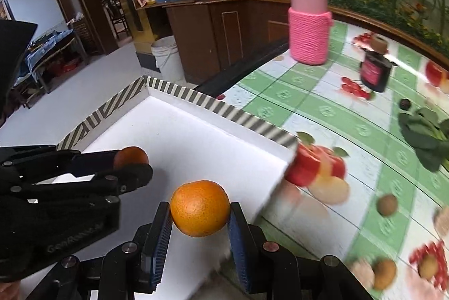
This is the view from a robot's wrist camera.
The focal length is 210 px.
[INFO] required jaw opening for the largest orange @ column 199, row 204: 3.1 cm
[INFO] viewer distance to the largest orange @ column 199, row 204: 10.1 cm
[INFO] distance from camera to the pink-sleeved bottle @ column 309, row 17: 24.5 cm
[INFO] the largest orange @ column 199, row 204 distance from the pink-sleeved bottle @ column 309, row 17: 33.7 cm
